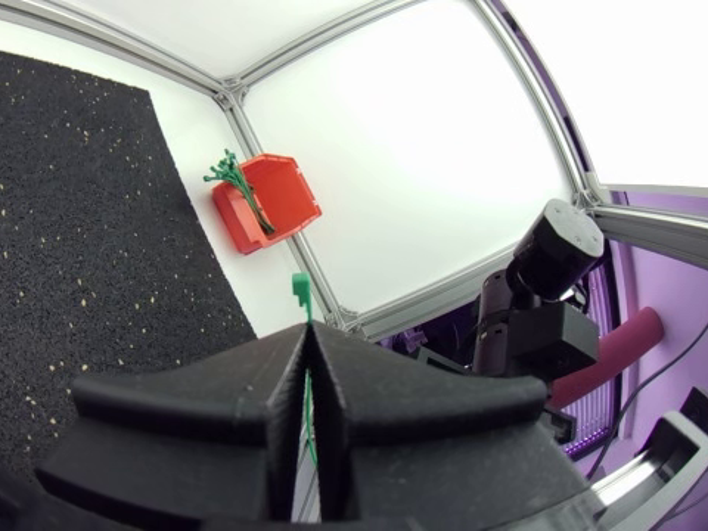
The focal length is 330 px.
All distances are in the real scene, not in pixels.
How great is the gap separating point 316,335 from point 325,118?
31.23 inches

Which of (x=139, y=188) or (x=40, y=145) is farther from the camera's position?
(x=139, y=188)

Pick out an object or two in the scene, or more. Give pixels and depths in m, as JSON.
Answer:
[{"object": "red box", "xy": [267, 199], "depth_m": 0.723}]

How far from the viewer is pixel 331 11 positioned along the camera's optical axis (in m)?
0.649

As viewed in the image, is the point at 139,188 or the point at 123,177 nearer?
the point at 123,177

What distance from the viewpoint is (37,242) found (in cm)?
18.7

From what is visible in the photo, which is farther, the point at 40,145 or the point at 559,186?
the point at 559,186

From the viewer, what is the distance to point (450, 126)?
756 millimetres

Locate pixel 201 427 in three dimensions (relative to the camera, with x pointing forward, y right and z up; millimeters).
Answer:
(37, -19, -22)

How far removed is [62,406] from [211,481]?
0.250 m

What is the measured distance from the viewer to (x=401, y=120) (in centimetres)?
76.4

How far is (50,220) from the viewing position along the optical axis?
0.676 ft

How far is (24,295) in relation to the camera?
0.530ft

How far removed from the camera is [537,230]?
0.209m

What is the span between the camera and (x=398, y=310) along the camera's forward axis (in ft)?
2.737

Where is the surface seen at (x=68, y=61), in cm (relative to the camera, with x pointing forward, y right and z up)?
(26.2, -37.8, 27.5)

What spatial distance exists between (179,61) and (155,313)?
21.64 inches

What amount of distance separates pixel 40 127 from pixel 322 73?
2.285 feet
